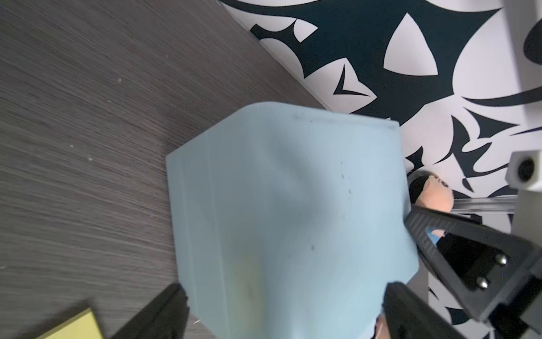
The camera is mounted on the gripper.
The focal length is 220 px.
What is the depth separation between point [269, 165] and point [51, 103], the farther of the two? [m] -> ~0.082 metres
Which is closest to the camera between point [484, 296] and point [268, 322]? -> point [268, 322]
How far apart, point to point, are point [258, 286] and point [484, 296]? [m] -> ~0.165 metres
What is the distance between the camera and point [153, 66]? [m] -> ~0.237 metres
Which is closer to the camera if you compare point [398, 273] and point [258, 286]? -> point [258, 286]
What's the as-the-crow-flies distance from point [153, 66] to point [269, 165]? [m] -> ~0.204 metres
